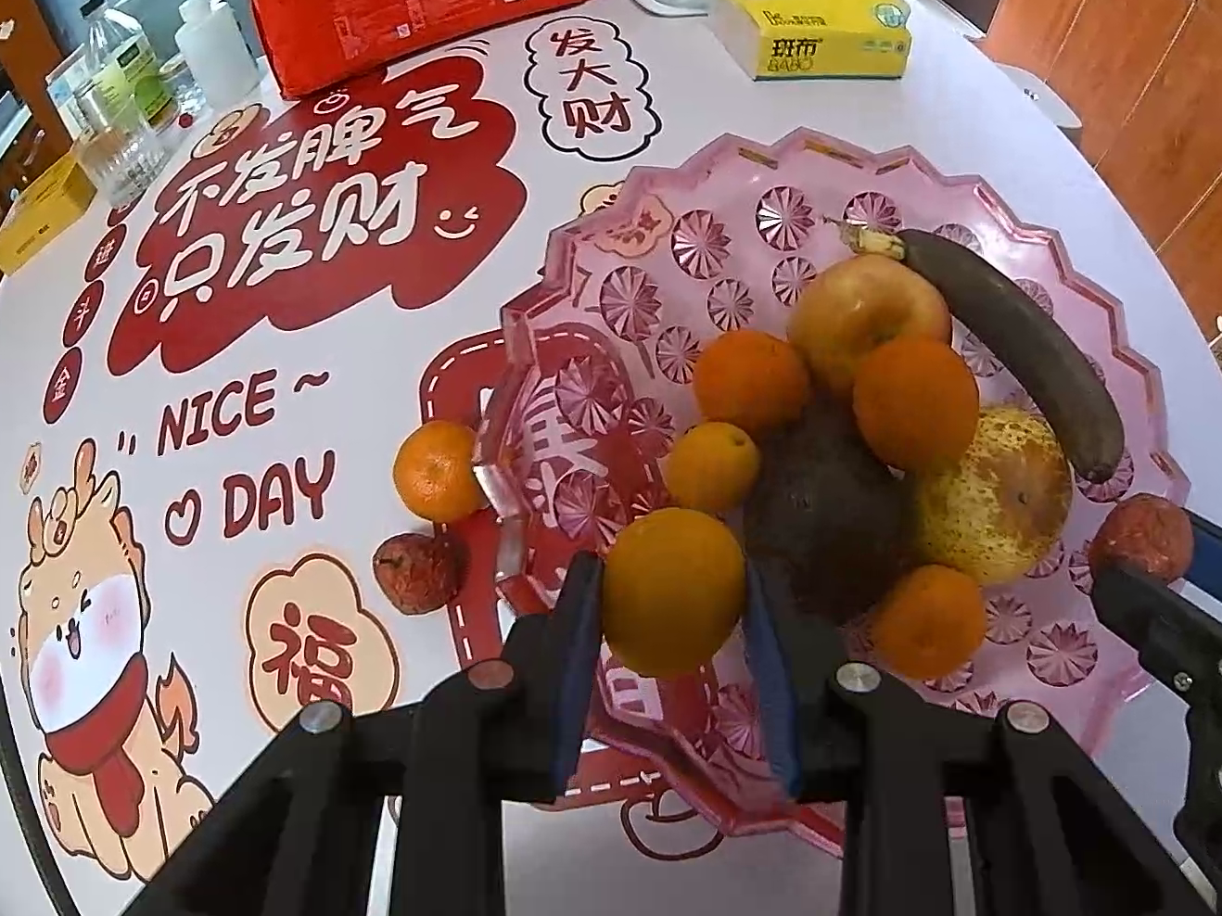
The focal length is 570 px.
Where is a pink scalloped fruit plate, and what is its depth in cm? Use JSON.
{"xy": [706, 247], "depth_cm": 22.8}
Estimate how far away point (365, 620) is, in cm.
20.0
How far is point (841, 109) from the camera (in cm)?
34.3
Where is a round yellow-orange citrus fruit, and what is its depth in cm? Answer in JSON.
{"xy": [675, 568], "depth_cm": 10.5}
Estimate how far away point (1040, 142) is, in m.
0.353
